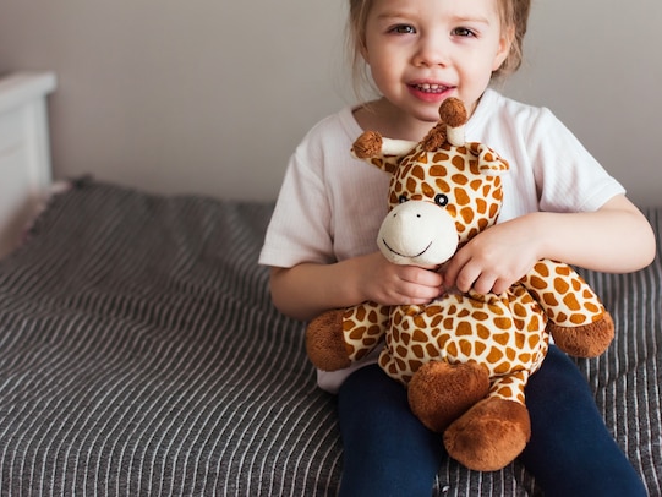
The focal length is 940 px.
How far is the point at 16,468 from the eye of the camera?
1.06 metres

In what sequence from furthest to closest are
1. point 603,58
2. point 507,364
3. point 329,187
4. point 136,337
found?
point 603,58 > point 136,337 > point 329,187 > point 507,364

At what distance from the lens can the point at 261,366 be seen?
4.19 ft

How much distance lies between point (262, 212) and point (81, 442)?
2.54ft

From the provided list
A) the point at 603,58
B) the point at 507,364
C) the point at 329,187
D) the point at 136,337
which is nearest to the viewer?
the point at 507,364

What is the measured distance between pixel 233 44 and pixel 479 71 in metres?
0.89

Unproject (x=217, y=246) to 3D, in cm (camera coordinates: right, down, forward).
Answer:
(-20, 0, 164)

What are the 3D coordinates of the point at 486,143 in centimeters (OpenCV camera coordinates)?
(19, -13, 112)

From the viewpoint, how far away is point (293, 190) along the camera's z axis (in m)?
1.18

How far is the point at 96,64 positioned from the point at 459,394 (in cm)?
128

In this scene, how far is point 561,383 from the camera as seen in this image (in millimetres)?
1030

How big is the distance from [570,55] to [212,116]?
0.71 metres

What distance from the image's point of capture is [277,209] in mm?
1177

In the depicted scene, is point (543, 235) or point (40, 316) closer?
point (543, 235)

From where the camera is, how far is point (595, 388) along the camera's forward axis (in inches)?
45.5

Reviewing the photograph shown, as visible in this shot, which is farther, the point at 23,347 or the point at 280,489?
the point at 23,347

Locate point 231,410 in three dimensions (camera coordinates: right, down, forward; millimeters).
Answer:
(-119, 194, 1125)

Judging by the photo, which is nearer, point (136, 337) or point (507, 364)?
point (507, 364)

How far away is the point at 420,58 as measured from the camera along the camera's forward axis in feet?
3.35

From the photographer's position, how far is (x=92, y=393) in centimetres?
118

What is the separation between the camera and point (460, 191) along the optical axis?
0.97 meters

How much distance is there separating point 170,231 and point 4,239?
0.41 m

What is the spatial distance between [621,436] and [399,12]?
0.53 metres
